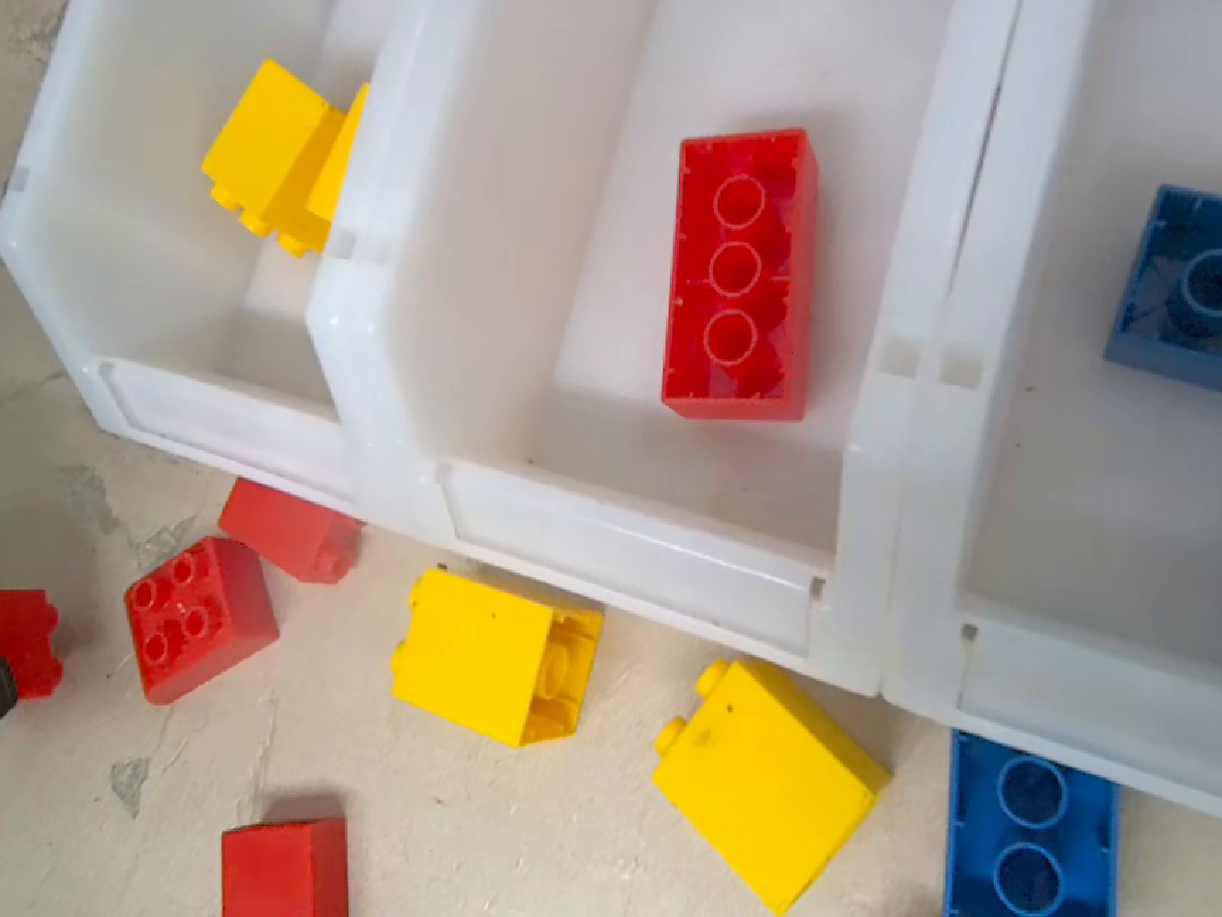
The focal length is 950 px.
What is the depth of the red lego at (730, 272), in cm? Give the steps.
Real size ≈ 3.5 cm
Opposite edges: (673, 269), (812, 277)
Size in pixels = √((812 − 673)² + (277 − 269)²) = 139 px
Distance from the camera = focal length × real size ÷ size in pixels = 950 × 3.5 ÷ 139 = 23.9 cm
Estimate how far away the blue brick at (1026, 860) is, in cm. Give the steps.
Real size ≈ 3.3 cm
Opposite edges: (948, 856), (1116, 865)
Size in pixels = √((1116 − 948)² + (865 − 856)²) = 168 px
Distance from the camera = focal length × real size ÷ size in pixels = 950 × 3.3 ÷ 168 = 18.7 cm
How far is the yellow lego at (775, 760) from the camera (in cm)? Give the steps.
Real size ≈ 3.6 cm
Opposite edges: (703, 835), (822, 712)
Size in pixels = √((822 − 703)² + (835 − 712)²) = 171 px
Distance from the camera = focal length × real size ÷ size in pixels = 950 × 3.6 ÷ 171 = 20.0 cm
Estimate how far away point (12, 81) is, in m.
0.393
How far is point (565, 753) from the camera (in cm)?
25.6
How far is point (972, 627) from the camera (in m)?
0.182
